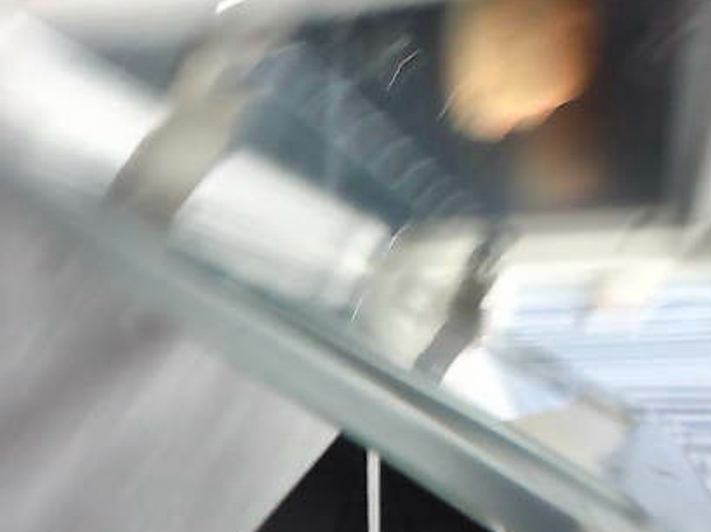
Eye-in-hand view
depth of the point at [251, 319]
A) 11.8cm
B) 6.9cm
A)
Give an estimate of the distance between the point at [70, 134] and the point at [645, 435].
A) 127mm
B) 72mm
A)
